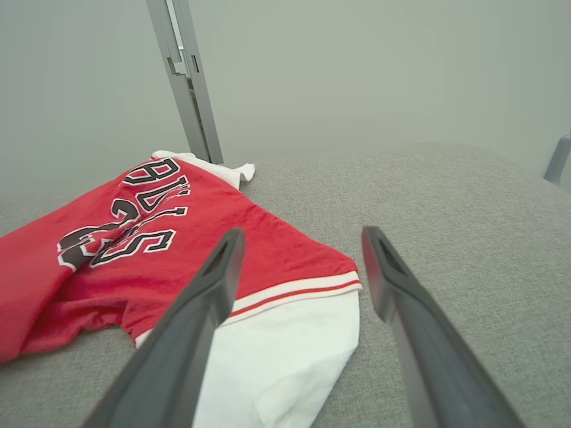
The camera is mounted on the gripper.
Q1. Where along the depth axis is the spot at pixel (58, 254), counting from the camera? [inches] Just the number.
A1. 10

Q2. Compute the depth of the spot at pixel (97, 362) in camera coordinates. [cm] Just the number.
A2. 20

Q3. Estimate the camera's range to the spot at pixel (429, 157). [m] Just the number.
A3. 0.43

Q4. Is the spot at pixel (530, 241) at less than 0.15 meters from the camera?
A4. no

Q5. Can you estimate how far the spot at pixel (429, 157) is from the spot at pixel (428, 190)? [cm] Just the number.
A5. 12

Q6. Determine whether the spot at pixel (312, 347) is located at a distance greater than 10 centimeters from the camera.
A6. yes

